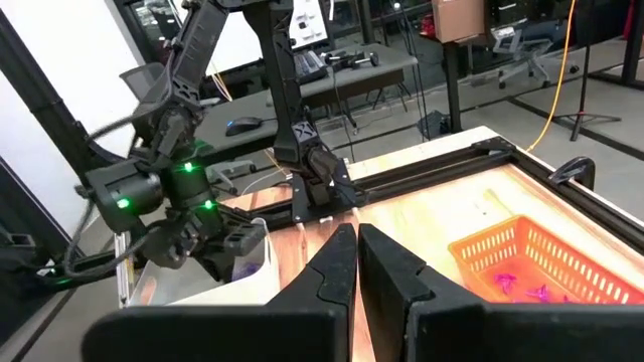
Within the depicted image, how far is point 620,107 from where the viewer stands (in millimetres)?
2311

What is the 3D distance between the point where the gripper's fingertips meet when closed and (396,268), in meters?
0.04

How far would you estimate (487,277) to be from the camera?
1.339ft

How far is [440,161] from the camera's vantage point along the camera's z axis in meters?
0.66

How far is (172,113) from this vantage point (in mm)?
387

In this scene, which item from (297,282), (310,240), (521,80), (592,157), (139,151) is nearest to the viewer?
(297,282)

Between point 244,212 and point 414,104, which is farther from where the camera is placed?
point 414,104

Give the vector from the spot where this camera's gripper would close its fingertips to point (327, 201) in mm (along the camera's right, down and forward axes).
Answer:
(-11, 21, 512)

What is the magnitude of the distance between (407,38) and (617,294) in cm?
331.3

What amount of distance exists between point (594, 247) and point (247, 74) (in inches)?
120.09

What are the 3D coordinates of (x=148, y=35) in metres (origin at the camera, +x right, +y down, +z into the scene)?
(-1.757, -1.418, 3.155)

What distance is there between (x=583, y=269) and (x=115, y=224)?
513 mm

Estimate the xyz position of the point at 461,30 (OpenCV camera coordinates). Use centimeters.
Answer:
(83.3, -93.8, 202.3)

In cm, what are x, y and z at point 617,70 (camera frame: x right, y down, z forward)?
(248.1, -94.2, 276.8)

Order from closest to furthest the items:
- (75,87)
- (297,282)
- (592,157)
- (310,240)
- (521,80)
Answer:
(297,282)
(310,240)
(592,157)
(75,87)
(521,80)

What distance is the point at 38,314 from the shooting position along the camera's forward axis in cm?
200.2

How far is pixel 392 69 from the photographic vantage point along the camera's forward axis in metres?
0.93

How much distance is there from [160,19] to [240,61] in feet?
3.19

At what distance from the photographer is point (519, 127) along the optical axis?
7.995ft

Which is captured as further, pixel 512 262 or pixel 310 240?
pixel 310 240

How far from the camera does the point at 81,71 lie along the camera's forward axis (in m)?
2.74

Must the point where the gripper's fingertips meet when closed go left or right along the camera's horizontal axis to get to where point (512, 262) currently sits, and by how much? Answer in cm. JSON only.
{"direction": "right", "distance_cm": 22.7}

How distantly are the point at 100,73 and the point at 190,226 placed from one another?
326.5 cm

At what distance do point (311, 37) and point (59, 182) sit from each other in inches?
92.93

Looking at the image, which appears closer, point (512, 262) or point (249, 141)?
point (512, 262)

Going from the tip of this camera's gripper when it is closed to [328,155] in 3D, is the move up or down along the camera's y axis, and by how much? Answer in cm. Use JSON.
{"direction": "up", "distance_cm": 6.4}

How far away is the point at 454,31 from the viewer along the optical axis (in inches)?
80.18
